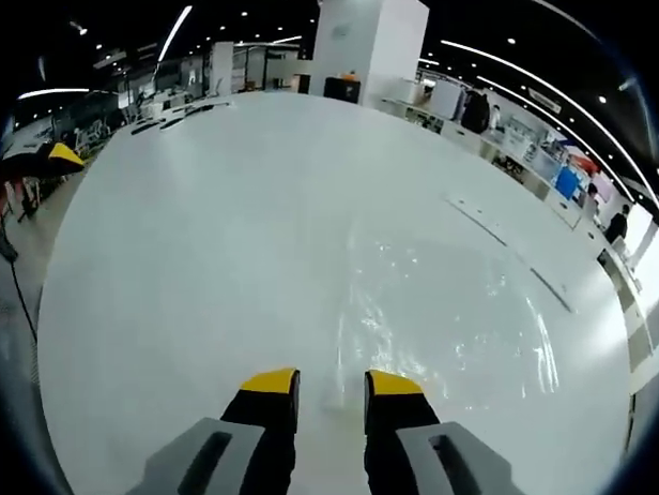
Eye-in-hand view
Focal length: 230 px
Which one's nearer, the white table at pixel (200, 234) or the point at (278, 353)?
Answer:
point at (278, 353)
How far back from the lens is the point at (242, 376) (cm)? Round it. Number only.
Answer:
12
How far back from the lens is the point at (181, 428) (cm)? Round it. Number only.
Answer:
8
